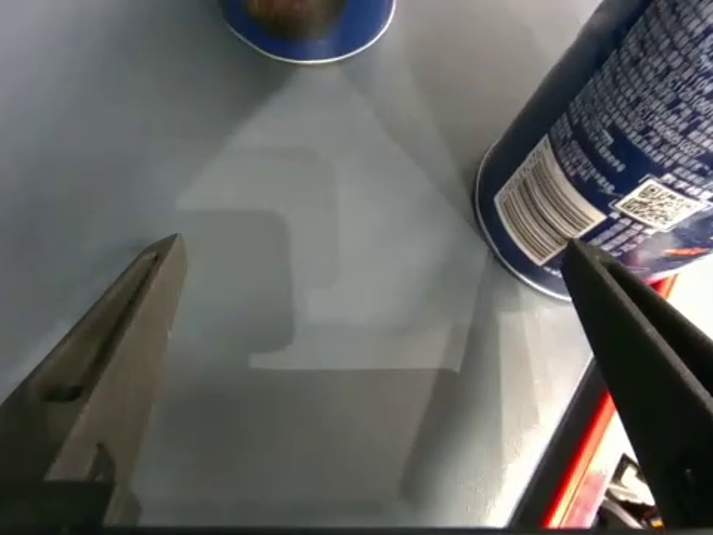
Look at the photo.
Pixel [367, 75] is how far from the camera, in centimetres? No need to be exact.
Depth: 17 cm.
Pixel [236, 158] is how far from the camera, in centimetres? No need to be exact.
Depth: 16 cm.
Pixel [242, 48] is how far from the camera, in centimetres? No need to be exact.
Depth: 17 cm.
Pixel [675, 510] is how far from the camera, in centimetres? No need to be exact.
Depth: 8 cm.
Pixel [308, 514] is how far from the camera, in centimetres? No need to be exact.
Depth: 12 cm.
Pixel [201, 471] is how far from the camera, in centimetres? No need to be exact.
Depth: 12 cm.
